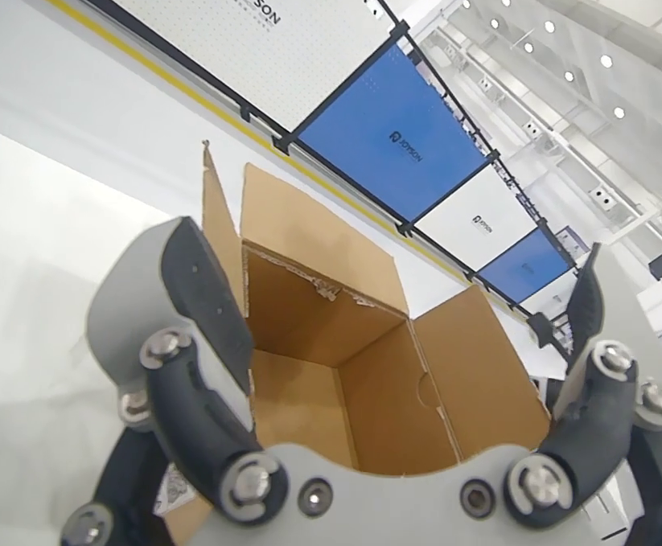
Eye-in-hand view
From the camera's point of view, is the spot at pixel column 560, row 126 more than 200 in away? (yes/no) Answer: yes
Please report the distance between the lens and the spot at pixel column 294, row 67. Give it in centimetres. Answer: ~230 cm
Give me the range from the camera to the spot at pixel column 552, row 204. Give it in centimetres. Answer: ~813 cm
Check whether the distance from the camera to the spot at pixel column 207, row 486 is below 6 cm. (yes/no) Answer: no
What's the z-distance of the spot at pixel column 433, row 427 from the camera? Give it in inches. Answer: ~20 in
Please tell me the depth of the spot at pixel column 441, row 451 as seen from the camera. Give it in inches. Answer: ~19 in
